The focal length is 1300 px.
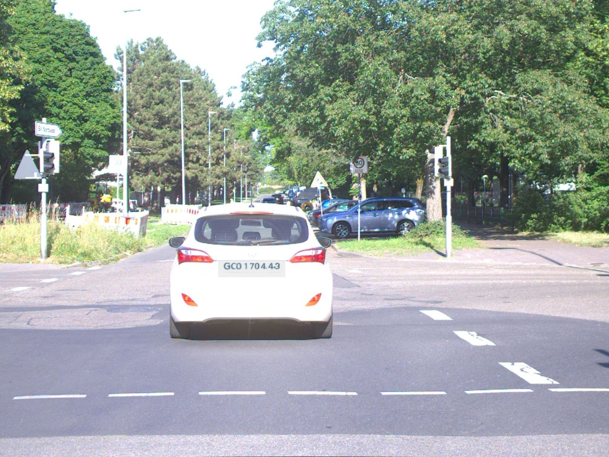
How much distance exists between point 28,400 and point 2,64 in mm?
59205

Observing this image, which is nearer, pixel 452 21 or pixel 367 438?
pixel 367 438

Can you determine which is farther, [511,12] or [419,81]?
[419,81]

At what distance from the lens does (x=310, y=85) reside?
42384 mm

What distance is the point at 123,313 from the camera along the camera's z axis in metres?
17.9

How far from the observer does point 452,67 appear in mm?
42173

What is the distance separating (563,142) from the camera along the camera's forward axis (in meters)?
39.0

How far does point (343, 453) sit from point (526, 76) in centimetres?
3770

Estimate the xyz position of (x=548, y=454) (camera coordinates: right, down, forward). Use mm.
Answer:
(1511, 1388, 8088)

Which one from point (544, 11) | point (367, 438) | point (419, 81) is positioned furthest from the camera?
point (419, 81)

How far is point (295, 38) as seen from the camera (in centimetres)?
4123

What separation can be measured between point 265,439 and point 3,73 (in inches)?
2399

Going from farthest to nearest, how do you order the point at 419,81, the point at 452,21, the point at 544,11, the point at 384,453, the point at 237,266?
1. the point at 419,81
2. the point at 544,11
3. the point at 452,21
4. the point at 237,266
5. the point at 384,453

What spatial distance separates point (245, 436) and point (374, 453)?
1033 mm

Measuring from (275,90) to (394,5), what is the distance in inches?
271

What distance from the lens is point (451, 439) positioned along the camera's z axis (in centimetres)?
867

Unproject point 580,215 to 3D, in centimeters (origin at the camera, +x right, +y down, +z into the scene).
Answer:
(1045, -49, 4945)

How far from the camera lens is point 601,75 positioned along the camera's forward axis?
48.7m

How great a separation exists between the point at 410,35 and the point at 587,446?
32.3 metres

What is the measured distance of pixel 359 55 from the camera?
132ft

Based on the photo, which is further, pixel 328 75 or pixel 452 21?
pixel 328 75

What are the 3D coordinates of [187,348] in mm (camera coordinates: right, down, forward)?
(-1227, 1243, 13645)

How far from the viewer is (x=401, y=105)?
1530 inches
